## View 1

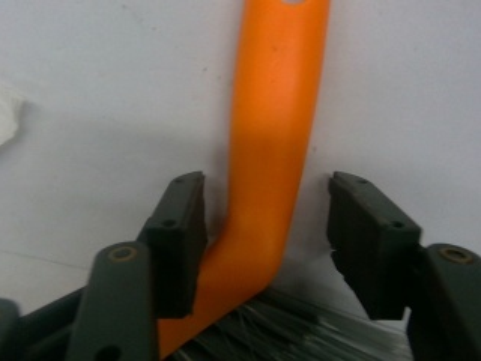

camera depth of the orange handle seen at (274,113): 3.1 inches
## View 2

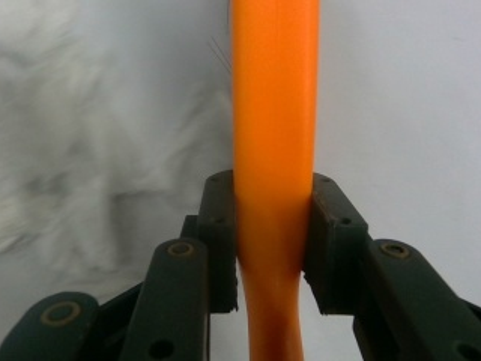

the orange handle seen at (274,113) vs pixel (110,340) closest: pixel (110,340)
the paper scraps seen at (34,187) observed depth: 5.2 inches
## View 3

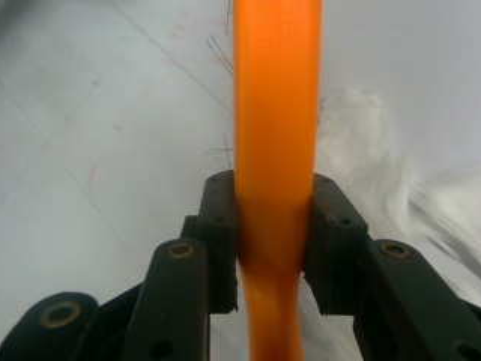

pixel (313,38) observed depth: 3.2 inches
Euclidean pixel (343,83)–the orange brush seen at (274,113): 3.3 inches
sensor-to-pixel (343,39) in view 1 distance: 4.0 inches
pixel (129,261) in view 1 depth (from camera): 2.5 inches
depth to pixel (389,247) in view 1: 2.6 inches
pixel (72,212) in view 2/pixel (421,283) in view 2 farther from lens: pixel (72,212) in view 2
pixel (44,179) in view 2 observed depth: 5.3 inches
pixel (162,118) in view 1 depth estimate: 4.1 inches
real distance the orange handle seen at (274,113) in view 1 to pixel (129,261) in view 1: 1.8 inches
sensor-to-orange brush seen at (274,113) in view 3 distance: 3.3 inches
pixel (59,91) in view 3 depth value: 8.1 inches
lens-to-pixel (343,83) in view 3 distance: 6.0 inches
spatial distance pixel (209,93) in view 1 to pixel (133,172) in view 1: 1.4 inches
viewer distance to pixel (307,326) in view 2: 6.4 inches
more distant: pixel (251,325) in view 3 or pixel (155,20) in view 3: pixel (155,20) in view 3
